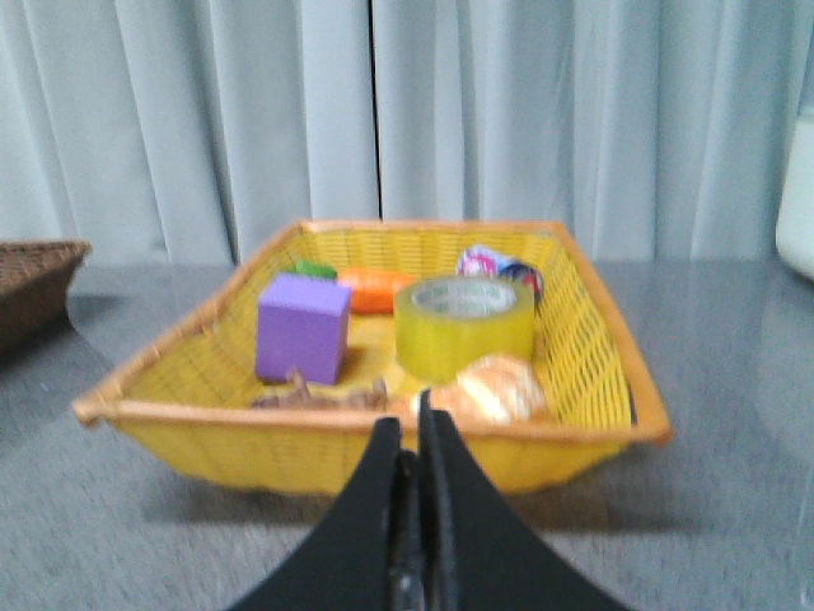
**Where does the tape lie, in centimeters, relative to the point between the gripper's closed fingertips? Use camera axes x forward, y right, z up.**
(33.3, 3.3, 1.2)

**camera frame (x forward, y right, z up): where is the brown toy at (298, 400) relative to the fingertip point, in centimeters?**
(25.9, -6.6, -3.4)

